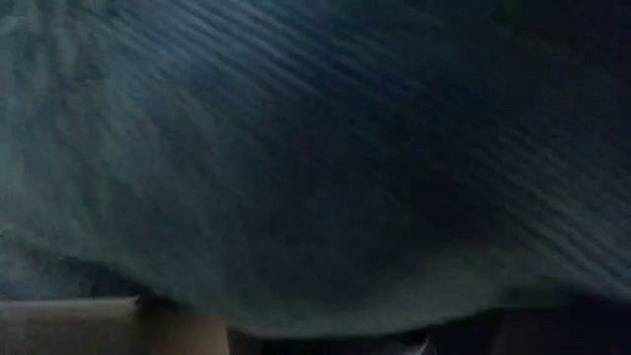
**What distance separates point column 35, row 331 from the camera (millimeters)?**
Around 36 millimeters

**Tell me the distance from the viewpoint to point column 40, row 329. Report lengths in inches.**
Around 1.4 inches

